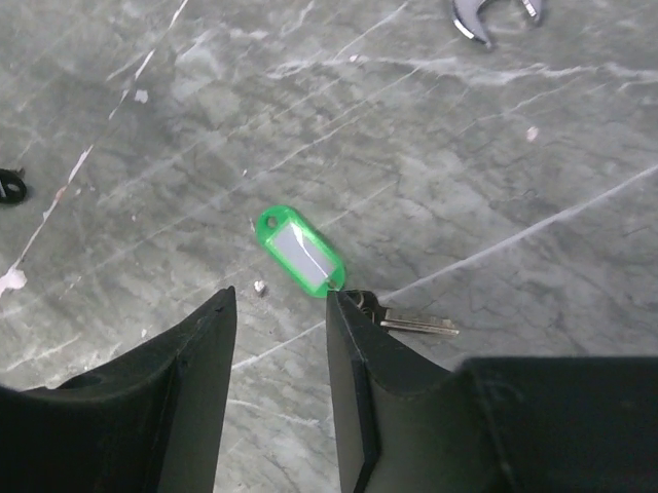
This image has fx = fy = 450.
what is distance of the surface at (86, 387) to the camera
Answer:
about 0.067 m
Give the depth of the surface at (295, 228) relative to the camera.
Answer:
about 0.199 m
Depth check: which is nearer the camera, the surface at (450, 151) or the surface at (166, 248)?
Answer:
the surface at (450, 151)
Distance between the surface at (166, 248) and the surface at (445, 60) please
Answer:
about 0.153 m
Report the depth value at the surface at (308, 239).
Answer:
about 0.197 m
